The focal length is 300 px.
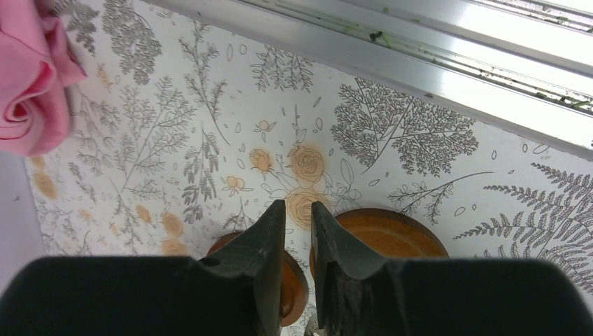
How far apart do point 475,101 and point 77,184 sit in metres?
0.410

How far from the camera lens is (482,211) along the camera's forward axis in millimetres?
195

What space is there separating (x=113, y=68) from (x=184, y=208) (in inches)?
5.54

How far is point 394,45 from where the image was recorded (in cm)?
19.1

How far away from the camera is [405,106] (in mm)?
187

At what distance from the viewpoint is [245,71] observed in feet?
0.710

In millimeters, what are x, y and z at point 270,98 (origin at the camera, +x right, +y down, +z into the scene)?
(-20, -53, 218)

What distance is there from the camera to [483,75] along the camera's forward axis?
18.0cm

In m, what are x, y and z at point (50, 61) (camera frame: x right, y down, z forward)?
(-0.198, -0.088, 0.238)

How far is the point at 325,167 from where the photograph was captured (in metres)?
0.224

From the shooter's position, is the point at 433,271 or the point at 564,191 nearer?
the point at 433,271

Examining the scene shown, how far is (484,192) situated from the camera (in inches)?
7.50

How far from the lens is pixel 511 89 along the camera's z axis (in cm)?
17.7

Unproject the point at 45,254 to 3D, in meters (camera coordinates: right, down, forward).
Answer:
(-0.395, 0.129, 0.465)

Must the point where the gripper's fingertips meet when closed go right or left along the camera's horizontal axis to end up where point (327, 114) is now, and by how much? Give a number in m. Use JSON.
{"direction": "right", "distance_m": 0.020}

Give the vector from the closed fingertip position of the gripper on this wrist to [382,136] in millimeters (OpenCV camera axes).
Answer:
(55, -42, 50)

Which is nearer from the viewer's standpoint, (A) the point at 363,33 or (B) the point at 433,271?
(B) the point at 433,271

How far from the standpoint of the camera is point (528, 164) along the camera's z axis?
175 millimetres

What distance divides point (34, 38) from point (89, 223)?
226 millimetres

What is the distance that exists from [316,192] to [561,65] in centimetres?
16.9

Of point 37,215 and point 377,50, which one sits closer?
point 377,50

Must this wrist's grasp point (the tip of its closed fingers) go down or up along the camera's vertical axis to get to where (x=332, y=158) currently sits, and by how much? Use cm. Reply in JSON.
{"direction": "up", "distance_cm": 2.8}

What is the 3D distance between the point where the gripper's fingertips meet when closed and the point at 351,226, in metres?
0.086

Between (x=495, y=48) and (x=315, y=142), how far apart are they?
0.123 meters

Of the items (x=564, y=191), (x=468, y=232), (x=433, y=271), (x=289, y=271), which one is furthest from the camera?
(x=289, y=271)

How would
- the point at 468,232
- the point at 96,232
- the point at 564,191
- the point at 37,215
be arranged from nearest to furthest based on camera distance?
the point at 564,191 < the point at 468,232 < the point at 96,232 < the point at 37,215

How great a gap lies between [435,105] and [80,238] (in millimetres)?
455
